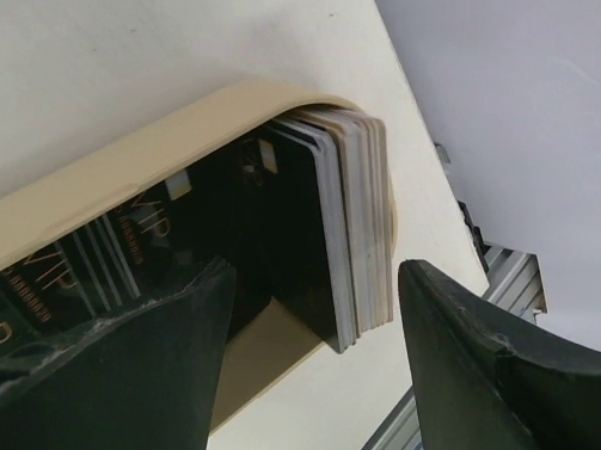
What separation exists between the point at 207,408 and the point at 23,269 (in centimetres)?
6.5

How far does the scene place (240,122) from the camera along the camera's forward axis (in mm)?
136

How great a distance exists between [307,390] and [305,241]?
0.630 ft

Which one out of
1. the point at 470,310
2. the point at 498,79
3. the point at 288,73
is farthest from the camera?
the point at 498,79

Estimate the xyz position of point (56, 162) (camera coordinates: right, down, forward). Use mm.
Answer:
(-75, -19, 148)

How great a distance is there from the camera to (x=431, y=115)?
1.010ft

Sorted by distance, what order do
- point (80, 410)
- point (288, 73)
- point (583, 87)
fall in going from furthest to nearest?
point (583, 87)
point (288, 73)
point (80, 410)

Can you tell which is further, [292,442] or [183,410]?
[292,442]

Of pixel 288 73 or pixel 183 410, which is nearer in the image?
pixel 183 410

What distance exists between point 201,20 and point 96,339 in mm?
117

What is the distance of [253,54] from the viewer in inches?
6.74

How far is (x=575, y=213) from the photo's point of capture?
305 millimetres

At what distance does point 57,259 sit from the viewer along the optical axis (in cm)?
13.7

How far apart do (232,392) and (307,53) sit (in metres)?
0.135

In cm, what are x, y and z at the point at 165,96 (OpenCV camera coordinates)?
(-4.5, -4.3, 15.8)

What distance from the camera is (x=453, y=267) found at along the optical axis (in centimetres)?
31.3

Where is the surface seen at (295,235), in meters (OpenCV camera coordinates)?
(-0.001, 0.004, 0.166)

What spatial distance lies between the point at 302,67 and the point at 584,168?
0.191m

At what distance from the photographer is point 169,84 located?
0.158m

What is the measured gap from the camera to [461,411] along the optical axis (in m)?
0.084

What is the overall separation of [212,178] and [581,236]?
0.281 meters

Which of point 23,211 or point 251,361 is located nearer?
point 23,211

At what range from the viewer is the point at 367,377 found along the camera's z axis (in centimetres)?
36.2
